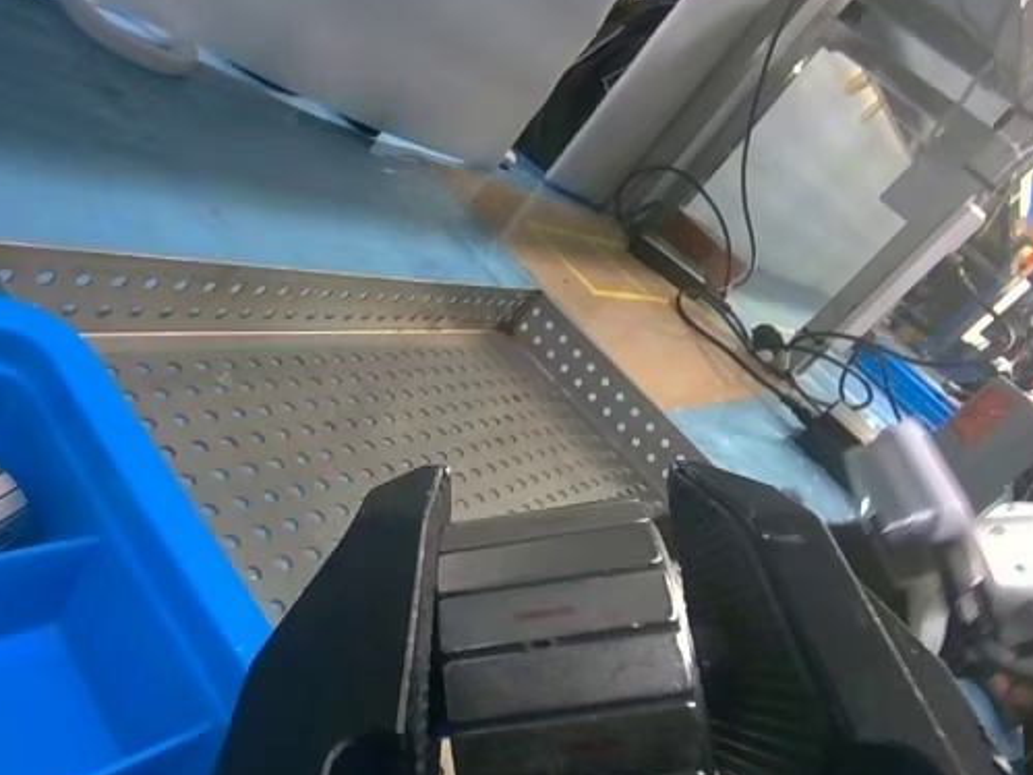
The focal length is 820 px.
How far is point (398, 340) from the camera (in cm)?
46.9
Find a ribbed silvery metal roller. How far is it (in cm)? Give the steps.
Pixel: (572, 676)
Endpoints: (447, 713), (697, 677)
Span in the image = √((697 − 447)² + (713 − 677)²) = 253 px
Real span ≈ 2.3 cm
Depth = focal length × real span / span in the image = 820 × 2.3 / 253 = 7.5 cm
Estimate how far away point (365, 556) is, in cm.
7.8
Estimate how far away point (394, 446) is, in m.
0.383
